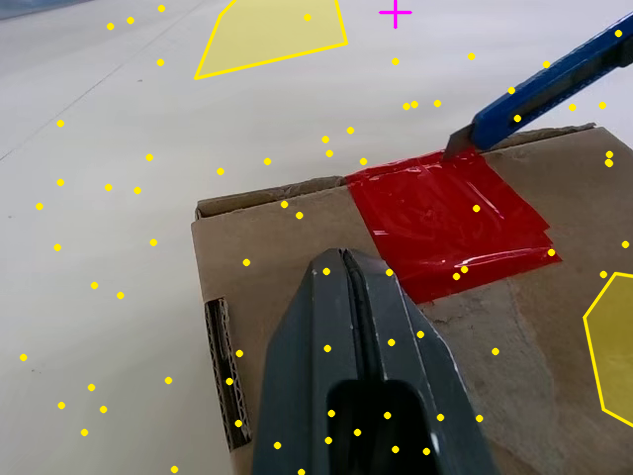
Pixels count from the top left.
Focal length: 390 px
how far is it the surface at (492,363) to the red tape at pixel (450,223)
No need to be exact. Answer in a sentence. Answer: The estimated distance from the red tape at pixel (450,223) to the surface at (492,363) is 4 centimetres.
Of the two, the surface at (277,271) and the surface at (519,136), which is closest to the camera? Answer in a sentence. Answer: Between the surface at (277,271) and the surface at (519,136), the one closer to the camera is the surface at (277,271).
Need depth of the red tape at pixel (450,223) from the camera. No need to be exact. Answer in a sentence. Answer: Seen from the camera, the red tape at pixel (450,223) lies at a depth of 12 centimetres.
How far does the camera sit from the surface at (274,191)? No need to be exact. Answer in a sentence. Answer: The surface at (274,191) has a depth from the camera of 12 centimetres.
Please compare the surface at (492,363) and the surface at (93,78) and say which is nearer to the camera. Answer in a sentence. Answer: In the depth comparison of the surface at (492,363) and the surface at (93,78), the closer one is the surface at (492,363).
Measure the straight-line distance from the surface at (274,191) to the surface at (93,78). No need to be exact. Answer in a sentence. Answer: Between the surface at (274,191) and the surface at (93,78), the distance is 20 centimetres.
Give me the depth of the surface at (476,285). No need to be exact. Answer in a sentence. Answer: Measured from the camera, the surface at (476,285) is 10 centimetres away.
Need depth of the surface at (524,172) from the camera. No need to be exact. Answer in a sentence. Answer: Along the camera's viewing axis, the surface at (524,172) is 13 centimetres out.
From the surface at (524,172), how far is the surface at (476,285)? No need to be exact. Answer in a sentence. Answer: distance from the surface at (524,172) to the surface at (476,285) is roughly 5 centimetres
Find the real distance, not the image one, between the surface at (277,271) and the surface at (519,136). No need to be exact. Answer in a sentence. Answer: From the surface at (277,271) to the surface at (519,136) it is 10 centimetres.
